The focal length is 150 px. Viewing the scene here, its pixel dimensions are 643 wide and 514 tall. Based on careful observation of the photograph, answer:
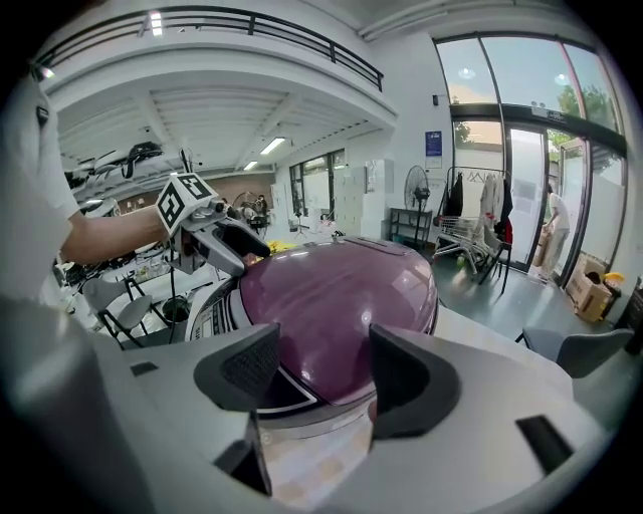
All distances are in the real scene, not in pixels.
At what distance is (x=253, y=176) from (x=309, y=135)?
3.085 meters

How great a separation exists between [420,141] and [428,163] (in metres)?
0.441

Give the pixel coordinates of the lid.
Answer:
[342, 302]

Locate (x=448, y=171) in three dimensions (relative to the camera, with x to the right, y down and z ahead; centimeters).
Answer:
(212.2, -137.2, 193.4)

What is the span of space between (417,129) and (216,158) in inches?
214.46

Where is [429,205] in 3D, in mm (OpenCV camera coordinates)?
(1970, -874, 2391)

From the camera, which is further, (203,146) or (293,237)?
(293,237)

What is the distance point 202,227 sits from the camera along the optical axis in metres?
0.200

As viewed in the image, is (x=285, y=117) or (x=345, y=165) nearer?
(x=285, y=117)

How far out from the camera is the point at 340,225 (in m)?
3.791

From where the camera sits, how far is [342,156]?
3801 mm

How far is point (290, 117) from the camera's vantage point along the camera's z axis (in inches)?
94.19

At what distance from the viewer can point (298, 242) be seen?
4247mm

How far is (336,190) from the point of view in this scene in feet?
11.670

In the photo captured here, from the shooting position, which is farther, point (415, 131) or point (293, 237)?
point (293, 237)

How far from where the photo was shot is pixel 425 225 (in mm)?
2531

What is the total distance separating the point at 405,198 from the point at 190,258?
329.4 cm

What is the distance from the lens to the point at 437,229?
2402mm
